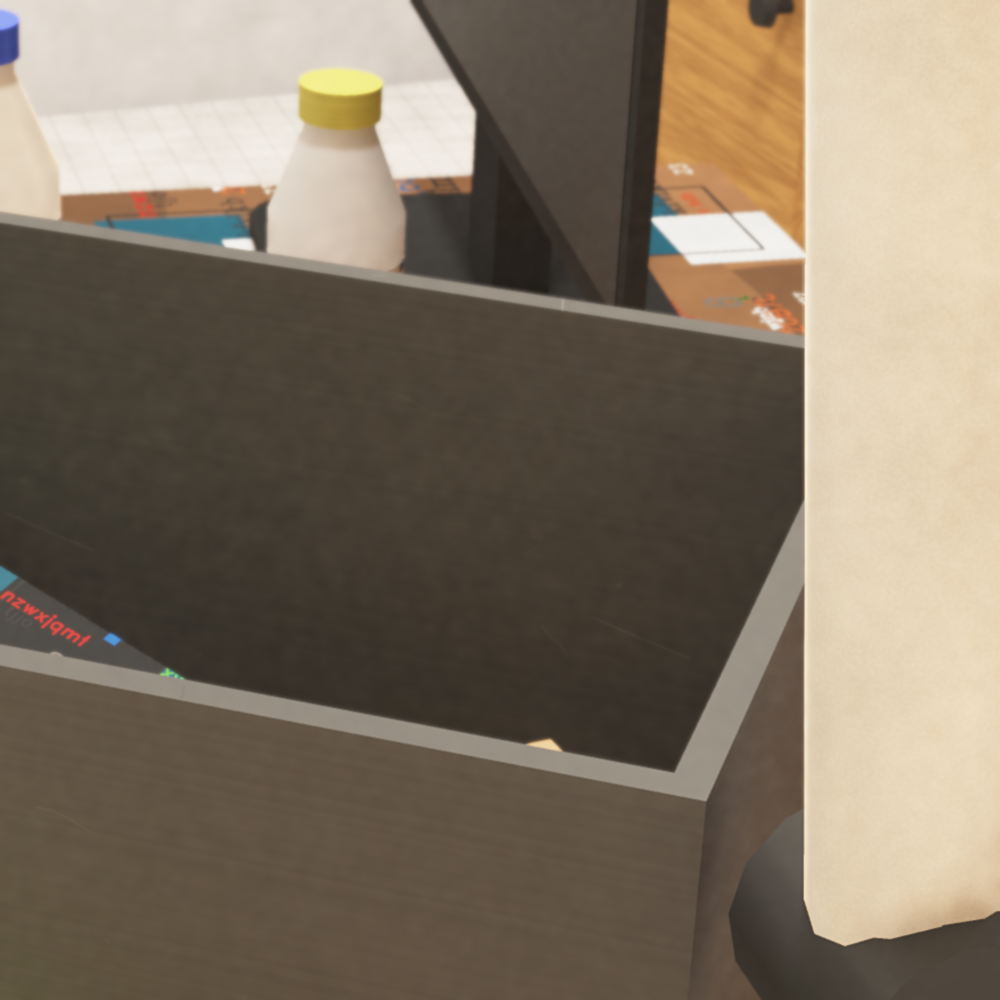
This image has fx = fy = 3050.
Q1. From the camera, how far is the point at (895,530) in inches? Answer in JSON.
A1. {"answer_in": 21.2}

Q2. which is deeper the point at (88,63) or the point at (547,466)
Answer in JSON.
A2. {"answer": "point at (88,63)"}

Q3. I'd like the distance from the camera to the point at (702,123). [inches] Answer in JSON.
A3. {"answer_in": 89.7}

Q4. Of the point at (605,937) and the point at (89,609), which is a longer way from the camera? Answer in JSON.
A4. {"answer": "point at (89,609)"}

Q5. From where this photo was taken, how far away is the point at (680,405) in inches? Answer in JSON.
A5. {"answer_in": 34.5}

